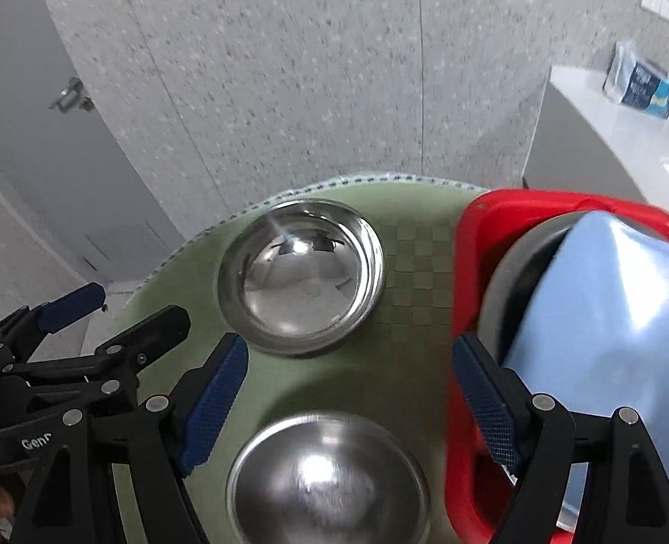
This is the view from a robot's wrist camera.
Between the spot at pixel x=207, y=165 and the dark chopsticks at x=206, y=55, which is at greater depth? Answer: No dark chopsticks in view, so I can't say.
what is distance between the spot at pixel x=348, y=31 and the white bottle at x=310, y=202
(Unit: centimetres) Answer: I can't spot any white bottle.
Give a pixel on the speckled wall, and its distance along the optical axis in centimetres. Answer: x=332, y=35, 53.8 centimetres
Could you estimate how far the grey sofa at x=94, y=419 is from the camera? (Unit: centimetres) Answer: I can't answer that: there isn't a grey sofa in the photo.
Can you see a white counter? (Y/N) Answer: Y.
